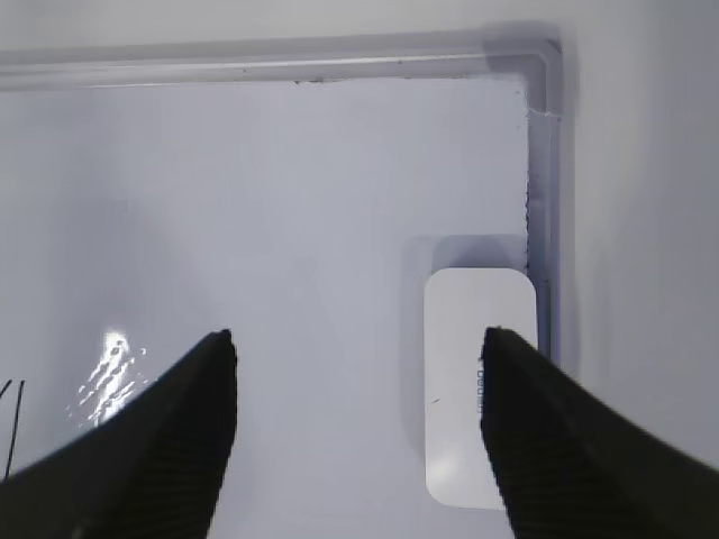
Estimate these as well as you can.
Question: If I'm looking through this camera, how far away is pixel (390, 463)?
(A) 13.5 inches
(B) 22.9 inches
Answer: A

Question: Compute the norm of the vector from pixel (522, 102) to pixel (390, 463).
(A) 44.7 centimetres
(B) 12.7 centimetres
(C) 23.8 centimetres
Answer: C

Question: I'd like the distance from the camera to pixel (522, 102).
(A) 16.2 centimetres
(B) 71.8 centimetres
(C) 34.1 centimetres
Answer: C

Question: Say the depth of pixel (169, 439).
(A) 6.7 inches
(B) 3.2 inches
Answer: B

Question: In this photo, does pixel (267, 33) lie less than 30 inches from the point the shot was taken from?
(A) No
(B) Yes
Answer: B

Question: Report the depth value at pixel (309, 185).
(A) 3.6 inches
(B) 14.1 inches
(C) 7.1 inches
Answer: B

